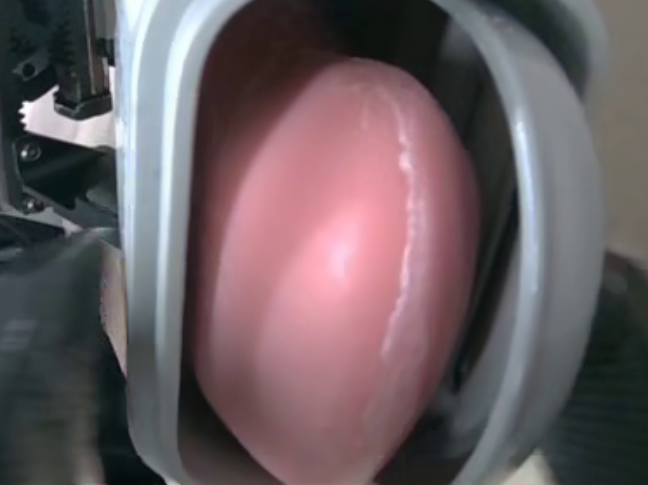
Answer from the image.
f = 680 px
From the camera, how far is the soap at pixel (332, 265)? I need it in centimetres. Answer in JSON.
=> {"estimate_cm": 6.2}
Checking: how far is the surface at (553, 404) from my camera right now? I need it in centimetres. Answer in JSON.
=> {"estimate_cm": 6.8}
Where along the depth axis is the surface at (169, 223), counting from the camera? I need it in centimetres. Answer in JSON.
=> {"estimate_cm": 6.5}
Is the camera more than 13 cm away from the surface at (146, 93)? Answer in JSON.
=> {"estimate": false}
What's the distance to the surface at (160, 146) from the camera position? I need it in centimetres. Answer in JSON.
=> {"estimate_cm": 6.3}
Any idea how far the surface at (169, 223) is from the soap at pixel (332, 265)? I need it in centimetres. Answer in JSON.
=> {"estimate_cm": 1.6}
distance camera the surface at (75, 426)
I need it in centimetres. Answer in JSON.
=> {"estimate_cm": 7.4}
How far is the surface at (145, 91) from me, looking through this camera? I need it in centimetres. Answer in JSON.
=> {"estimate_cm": 6.2}
